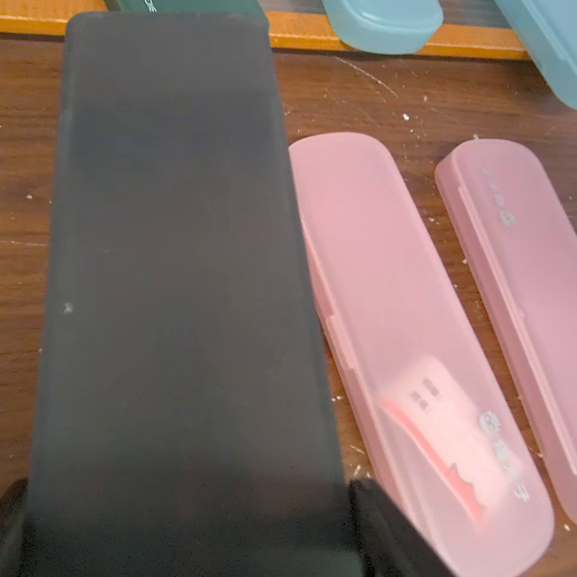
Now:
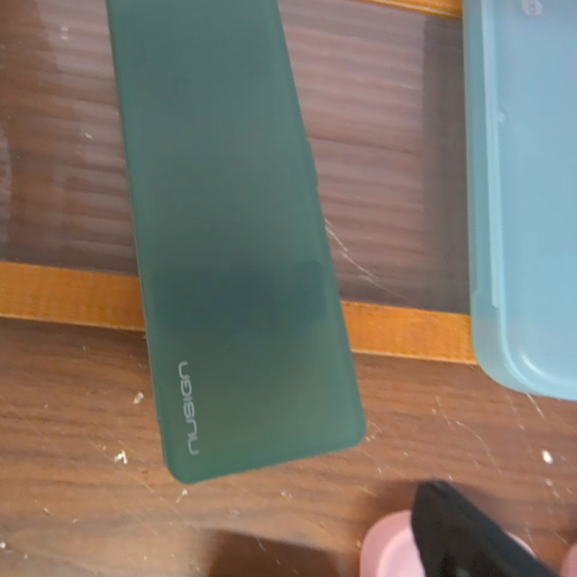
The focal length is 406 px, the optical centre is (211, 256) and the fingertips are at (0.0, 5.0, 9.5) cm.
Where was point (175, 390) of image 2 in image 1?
[140, 2]
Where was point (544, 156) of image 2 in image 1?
out of view
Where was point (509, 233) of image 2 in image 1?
out of view
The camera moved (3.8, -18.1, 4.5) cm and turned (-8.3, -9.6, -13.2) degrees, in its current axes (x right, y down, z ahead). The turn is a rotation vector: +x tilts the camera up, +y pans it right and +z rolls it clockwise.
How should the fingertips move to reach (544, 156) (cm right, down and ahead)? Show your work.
Same point in image 1: out of view, so can't triangulate
Depth by eye ≈ 17.6 cm
Right of the camera ≈ 14.4 cm
Down from the camera ≈ -4.1 cm
Offset = (right, down, depth) - fingertips = (14.4, -4.1, 17.6) - (0.0, 5.0, 9.5) = (14.4, -9.1, 8.1) cm
Between the fingers? no
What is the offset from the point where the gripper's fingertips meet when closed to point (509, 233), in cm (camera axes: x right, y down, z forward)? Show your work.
Same point in image 1: out of view, so can't triangulate
Depth by eye ≈ 16.8 cm
Right of the camera = (x - centre x) × depth / focal length = (509 - 211) × 16.8 / 406 = 12.3 cm
Down from the camera = (y - centre y) × depth / focal length = (233 - 256) × 16.8 / 406 = -1.0 cm
Offset = (right, down, depth) - fingertips = (12.3, -1.0, 16.8) - (0.0, 5.0, 9.5) = (12.3, -6.0, 7.3) cm
Between the fingers? no
